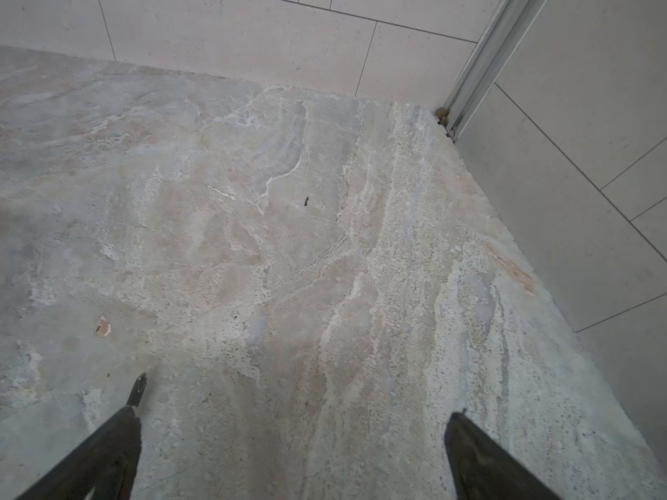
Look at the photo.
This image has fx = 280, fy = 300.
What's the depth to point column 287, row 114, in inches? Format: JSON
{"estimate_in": 12.8}

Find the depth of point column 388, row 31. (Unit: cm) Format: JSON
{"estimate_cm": 35.5}

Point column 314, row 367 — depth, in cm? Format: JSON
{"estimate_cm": 16.6}

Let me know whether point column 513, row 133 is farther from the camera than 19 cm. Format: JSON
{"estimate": true}

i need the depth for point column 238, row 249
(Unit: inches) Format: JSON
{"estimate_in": 7.9}

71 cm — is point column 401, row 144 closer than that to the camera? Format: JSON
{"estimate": true}

